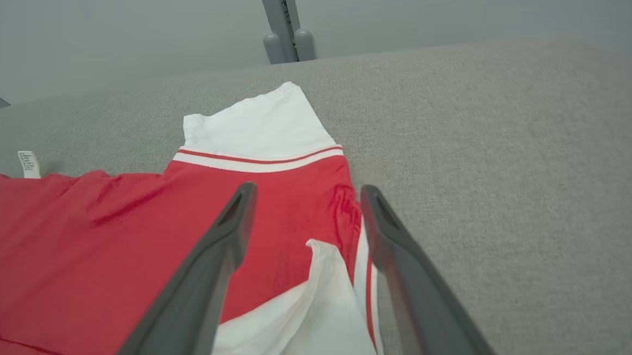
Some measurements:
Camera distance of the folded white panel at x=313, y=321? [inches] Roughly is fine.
7 in
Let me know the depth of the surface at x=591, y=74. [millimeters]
256 mm
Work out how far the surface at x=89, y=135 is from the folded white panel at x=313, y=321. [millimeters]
347 mm
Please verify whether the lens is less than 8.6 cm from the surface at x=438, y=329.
Yes
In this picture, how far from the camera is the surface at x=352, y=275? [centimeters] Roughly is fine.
18 cm
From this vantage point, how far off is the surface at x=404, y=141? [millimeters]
238 mm
